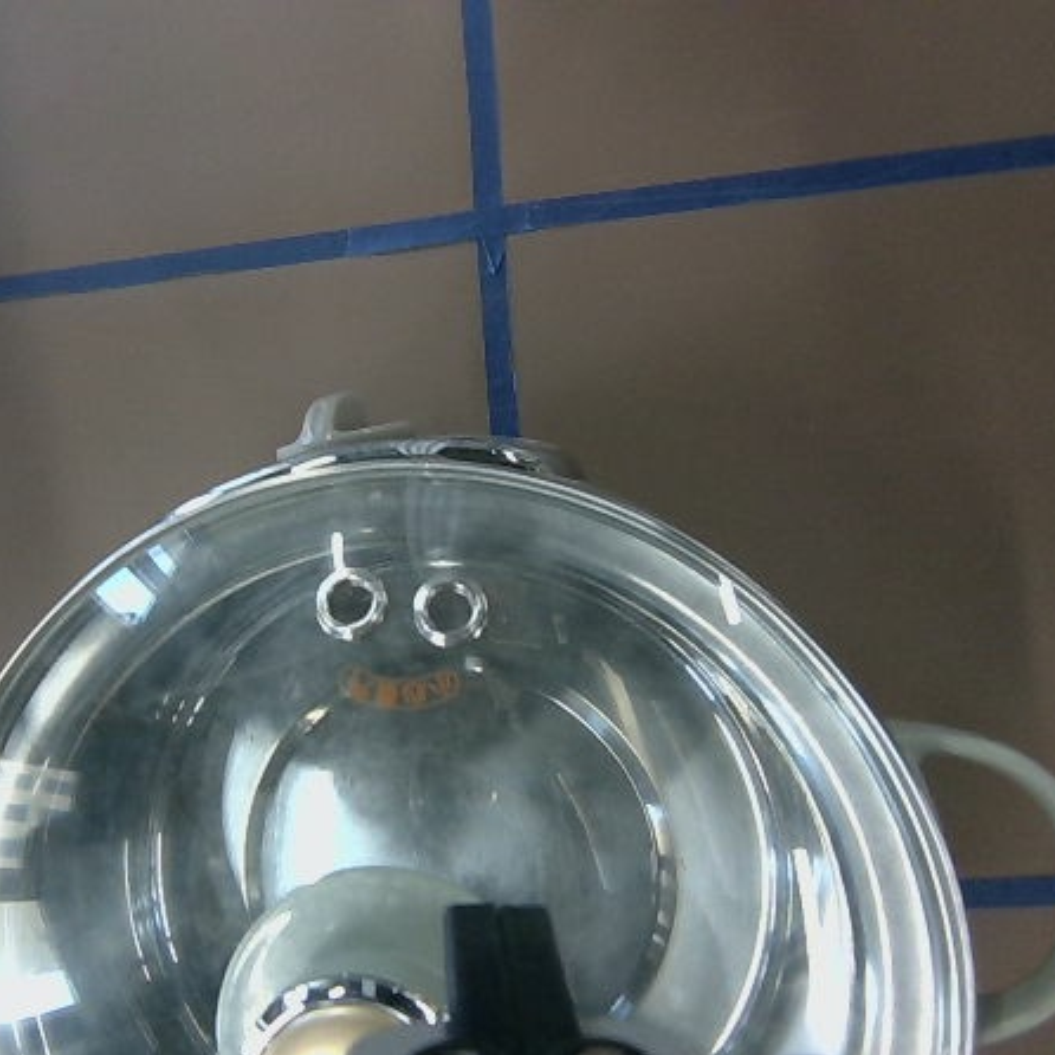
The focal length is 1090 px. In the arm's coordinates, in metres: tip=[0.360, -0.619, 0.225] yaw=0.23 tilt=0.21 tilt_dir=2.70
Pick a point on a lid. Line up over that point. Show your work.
Lid: pixel (365, 696)
Where the gripper would land: (547, 798)
Offset right in the picture ≈ -0.048 m
Offset up in the picture ≈ 0.029 m
Picture right, in the arm's axes = (cos(yaw), sin(yaw)) = (cos(0.23), sin(0.23)) = (0.974, 0.228)
Picture up, in the arm's axes = (-sin(yaw), cos(yaw)) = (-0.228, 0.974)
Move = offset right × picture right + offset up × picture up = -0.048 × (0.974, 0.228) + 0.029 × (-0.228, 0.974) = (-0.053, 0.017) m
Target = tip + move = (0.360, -0.619) + (-0.053, 0.017) = (0.307, -0.602) m
Length of the move = √((-0.053)² + 0.017²) = 0.056 m
Lined up to begin with (within 0.02 m)? 0.056 ≥ 0.02, so no
